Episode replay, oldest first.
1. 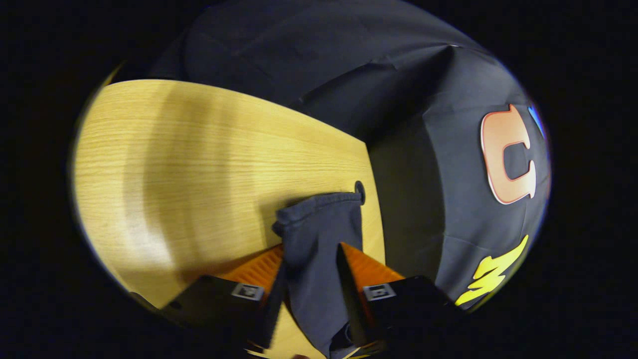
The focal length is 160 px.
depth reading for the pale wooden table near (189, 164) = 87 mm.
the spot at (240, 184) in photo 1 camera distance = 119 mm.
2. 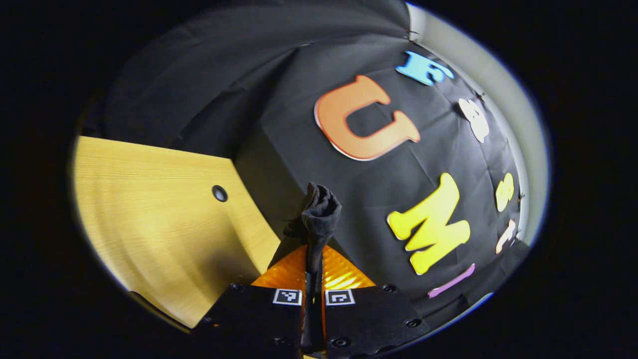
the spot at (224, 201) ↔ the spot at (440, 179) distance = 646 mm.
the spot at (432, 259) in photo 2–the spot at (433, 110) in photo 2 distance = 635 mm.
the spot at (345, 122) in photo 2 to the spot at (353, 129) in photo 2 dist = 33 mm.
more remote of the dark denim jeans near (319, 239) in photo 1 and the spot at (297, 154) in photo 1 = The spot at (297, 154) in photo 1.
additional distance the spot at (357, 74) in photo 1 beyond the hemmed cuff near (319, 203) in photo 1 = 167 mm.
